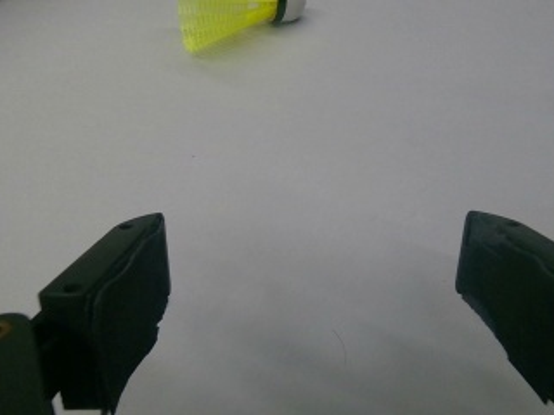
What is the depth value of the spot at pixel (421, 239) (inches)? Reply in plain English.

5.5 inches or so.

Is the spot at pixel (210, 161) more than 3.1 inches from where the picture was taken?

yes

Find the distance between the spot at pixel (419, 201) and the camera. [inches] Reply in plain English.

Estimated at 6.0 inches.

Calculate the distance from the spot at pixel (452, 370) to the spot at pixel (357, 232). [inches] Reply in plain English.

They're about 2.2 inches apart.

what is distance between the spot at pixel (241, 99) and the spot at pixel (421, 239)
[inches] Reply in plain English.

Just about 4.8 inches.

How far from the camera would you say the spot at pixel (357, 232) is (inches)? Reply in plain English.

Around 5.7 inches.

